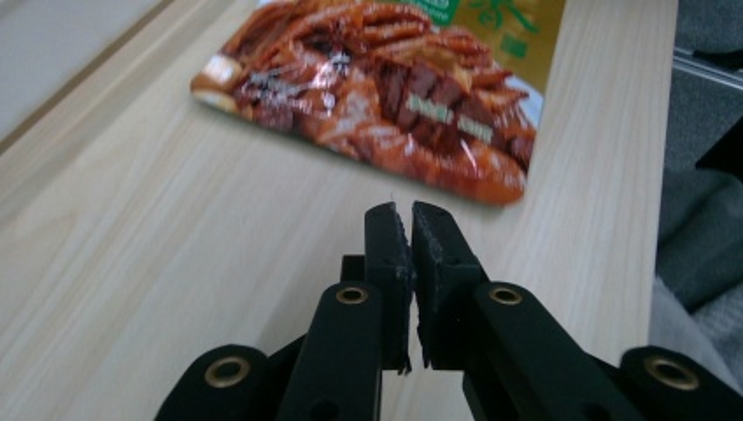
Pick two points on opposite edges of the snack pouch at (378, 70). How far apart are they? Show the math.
Real size ≈ 16.3 cm
Endpoints: (229, 38), (539, 105)
Apparent size = √((539 − 229)² + (105 − 38)²) = 317 px
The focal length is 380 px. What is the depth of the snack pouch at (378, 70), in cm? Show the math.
Distance from the camera = focal length × real size / apparent size = 380 × 16.3 / 317 = 19.5 cm
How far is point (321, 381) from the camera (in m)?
0.05
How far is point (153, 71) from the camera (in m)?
0.19
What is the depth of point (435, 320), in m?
0.08
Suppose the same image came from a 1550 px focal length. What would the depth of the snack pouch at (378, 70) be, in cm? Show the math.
Distance from the camera = focal length × real size / apparent size = 1550 × 16.3 / 317 = 79.7 cm
